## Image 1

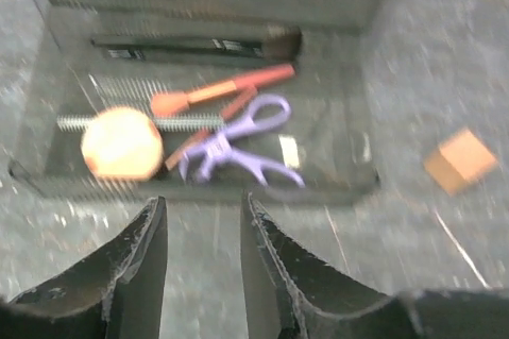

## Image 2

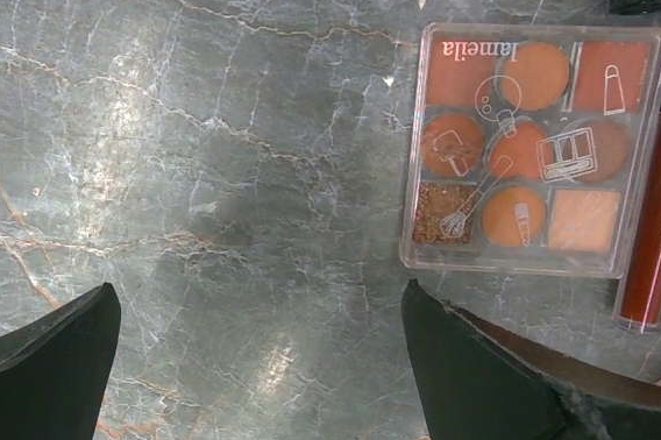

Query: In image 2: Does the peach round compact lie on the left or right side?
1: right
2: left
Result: 1: right
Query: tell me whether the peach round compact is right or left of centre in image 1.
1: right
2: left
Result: 2: left
